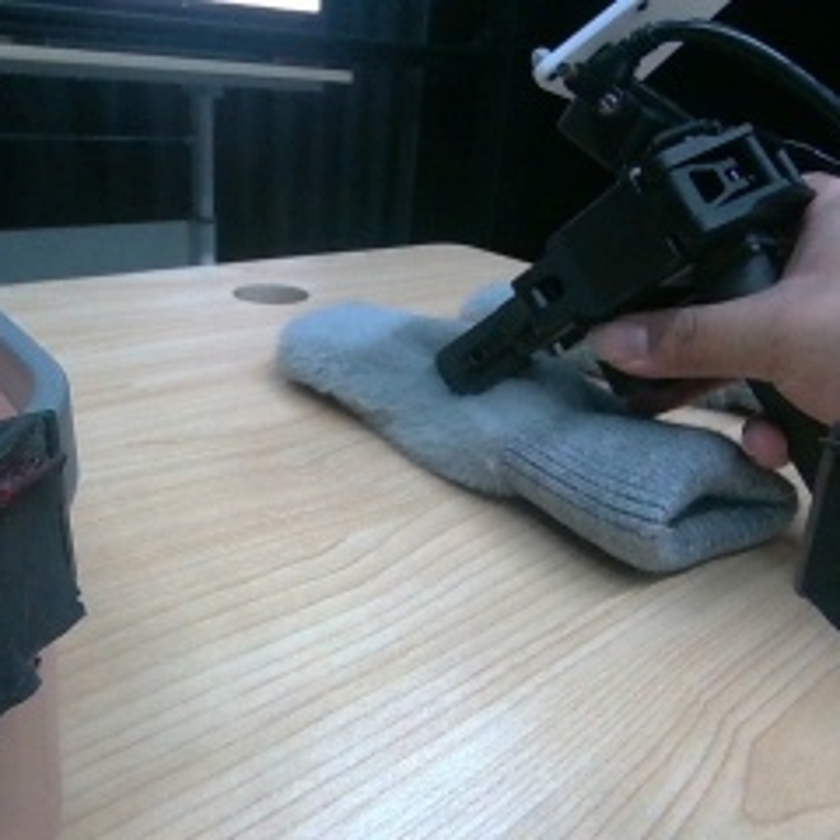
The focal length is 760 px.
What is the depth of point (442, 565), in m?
0.232
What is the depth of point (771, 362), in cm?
22.0
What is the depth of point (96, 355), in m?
0.376
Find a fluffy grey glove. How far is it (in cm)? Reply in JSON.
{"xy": [649, 484], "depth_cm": 22.3}
